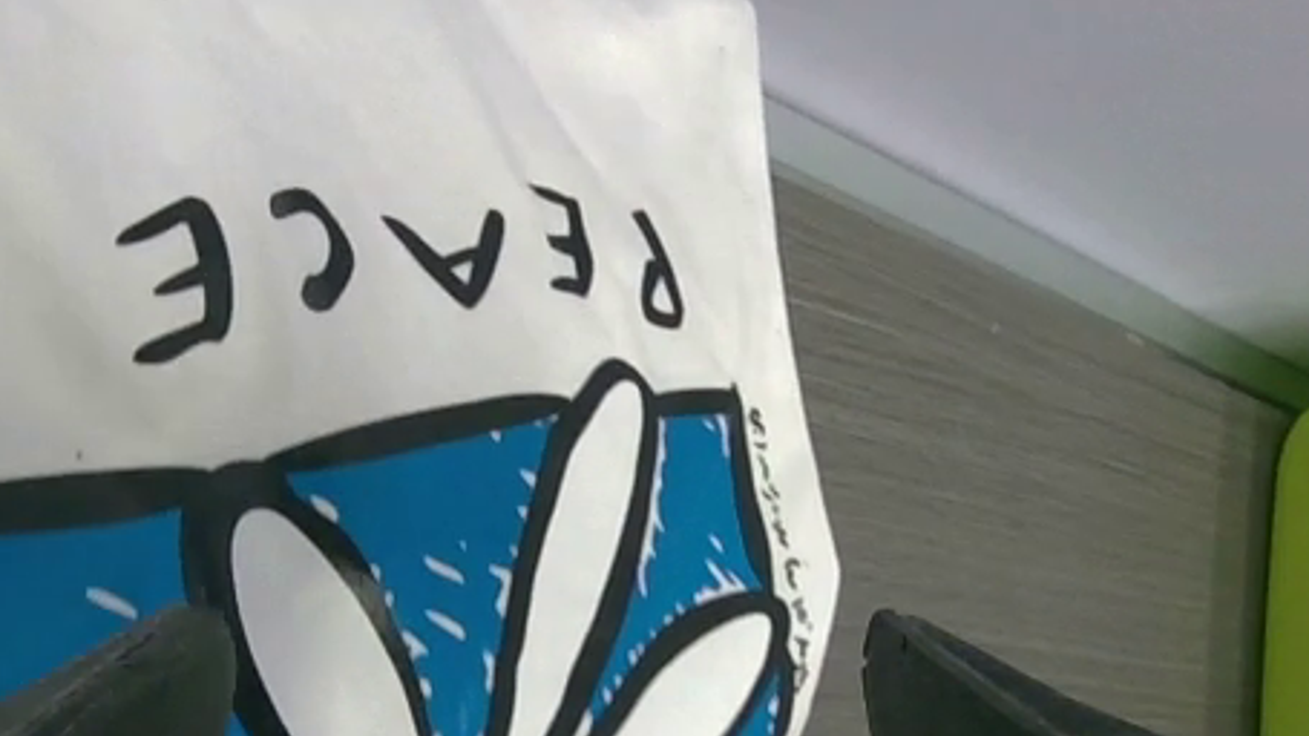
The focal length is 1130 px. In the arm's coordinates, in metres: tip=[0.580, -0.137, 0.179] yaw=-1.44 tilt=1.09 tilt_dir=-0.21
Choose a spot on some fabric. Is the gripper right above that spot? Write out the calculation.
Fabric: at (151, 234)
Spot straight below the gripper: (367, 636)
Offset right in the image ≈ -0.041 m
Offset up in the image ≈ 0.063 m
Image right, in the arm's axes = (cos(yaw), sin(yaw)) = (cos(-1.44), sin(-1.44)) = (0.130, -0.991)
Image up, in the arm's axes = (-sin(yaw), cos(yaw)) = (0.991, 0.130)
Move = offset right × image right + offset up × image up = -0.041 × (0.130, -0.991) + 0.063 × (0.991, 0.130) = (0.057, 0.049) m
New position = tip + move = (0.580, -0.137) + (0.057, 0.049) = (0.637, -0.088) m
Length of the move = √(0.057² + 0.049²) = 0.075 m
Lined up (within 0.02 m)? 0.075 ≥ 0.02, so no
